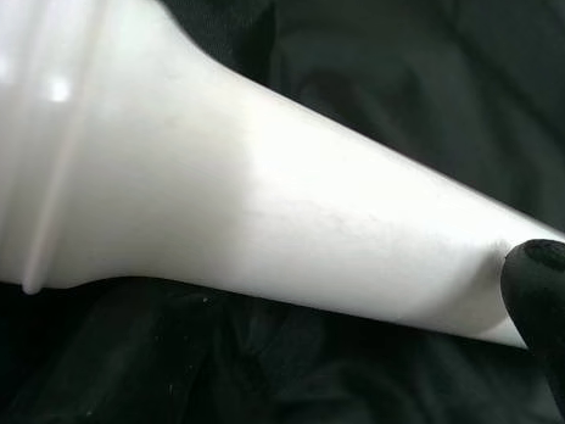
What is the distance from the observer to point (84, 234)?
2.62 inches

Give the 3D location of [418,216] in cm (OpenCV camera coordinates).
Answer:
(2.4, 0.1, 8.7)

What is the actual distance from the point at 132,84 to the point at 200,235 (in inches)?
0.89

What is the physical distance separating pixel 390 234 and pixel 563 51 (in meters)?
0.166

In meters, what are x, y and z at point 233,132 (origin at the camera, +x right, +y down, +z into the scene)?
(-0.007, -0.011, 0.070)

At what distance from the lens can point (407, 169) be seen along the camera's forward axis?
8.9 centimetres

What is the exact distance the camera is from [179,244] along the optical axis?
72 millimetres

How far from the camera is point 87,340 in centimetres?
6.5

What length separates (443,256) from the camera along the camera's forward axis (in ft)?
0.302

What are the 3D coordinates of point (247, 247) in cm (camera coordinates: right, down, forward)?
(-0.5, 0.6, 7.6)

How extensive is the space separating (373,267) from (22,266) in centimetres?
5.4

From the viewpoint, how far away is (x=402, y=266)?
0.089 metres

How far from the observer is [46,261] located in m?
0.067

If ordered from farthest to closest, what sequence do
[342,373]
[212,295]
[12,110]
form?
[342,373] > [212,295] > [12,110]

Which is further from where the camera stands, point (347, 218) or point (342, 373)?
point (342, 373)

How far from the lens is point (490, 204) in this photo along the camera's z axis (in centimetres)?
10.1

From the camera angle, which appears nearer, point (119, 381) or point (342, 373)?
point (119, 381)

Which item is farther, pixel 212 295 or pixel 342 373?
pixel 342 373

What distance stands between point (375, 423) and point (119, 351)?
7.2 cm

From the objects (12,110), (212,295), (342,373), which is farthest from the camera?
(342,373)

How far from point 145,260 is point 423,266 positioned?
50 mm

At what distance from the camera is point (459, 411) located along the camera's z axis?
12.1cm
